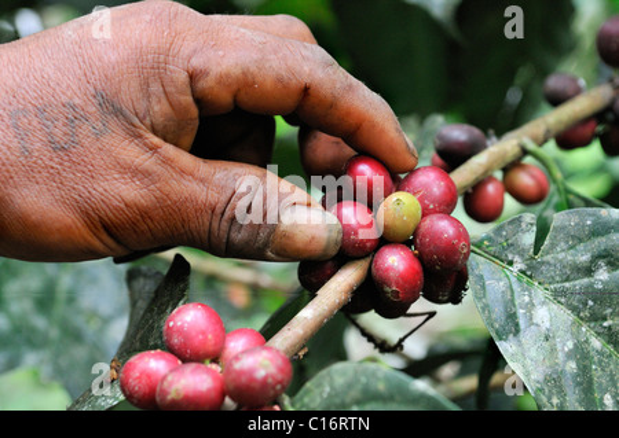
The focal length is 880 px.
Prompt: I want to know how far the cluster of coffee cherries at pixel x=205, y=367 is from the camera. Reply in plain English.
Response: The distance between the lens and the cluster of coffee cherries at pixel x=205, y=367 is 19.9 centimetres.

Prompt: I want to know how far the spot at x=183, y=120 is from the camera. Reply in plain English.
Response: The distance between the lens and the spot at x=183, y=120 is 25.4 centimetres.

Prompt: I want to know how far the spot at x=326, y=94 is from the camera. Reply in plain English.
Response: The distance between the lens and the spot at x=326, y=94 is 25.6 centimetres.

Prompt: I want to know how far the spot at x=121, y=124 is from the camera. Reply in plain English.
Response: The distance between the lens and the spot at x=121, y=124 is 24.8 centimetres.

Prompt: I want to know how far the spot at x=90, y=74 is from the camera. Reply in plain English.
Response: The distance between the lens and the spot at x=90, y=74 is 24.8 centimetres.

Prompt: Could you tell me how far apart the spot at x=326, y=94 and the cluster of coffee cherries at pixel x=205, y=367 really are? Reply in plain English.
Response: Taking depth into account, the spot at x=326, y=94 and the cluster of coffee cherries at pixel x=205, y=367 are 9.5 centimetres apart.

